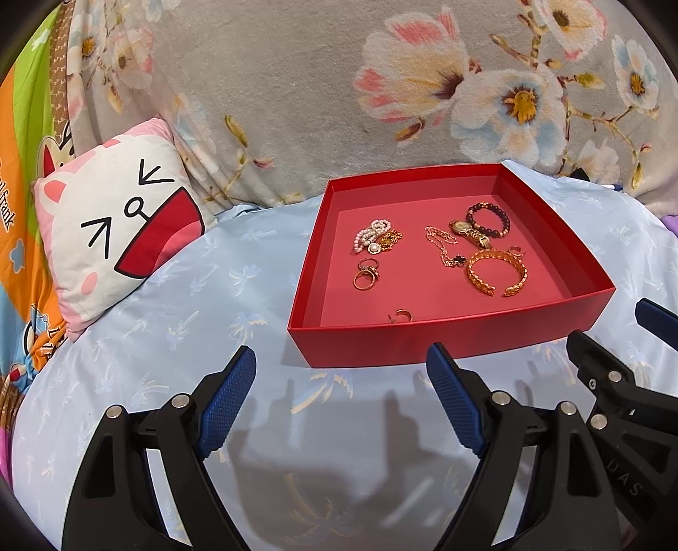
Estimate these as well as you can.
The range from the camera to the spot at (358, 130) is 369 mm.
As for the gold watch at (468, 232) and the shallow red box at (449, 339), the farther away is the gold watch.
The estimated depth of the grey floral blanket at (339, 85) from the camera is 314 mm.
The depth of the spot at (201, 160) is 439 mm.
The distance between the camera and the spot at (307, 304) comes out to 190 mm.
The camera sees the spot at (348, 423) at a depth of 142 mm.
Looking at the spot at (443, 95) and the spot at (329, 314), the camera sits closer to the spot at (329, 314).
